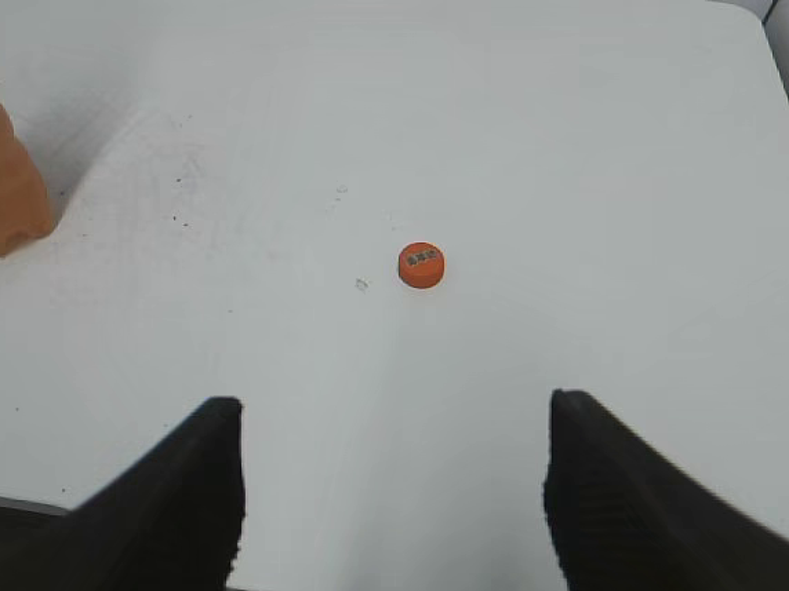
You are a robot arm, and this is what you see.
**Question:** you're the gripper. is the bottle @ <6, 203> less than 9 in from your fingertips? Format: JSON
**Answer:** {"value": false}

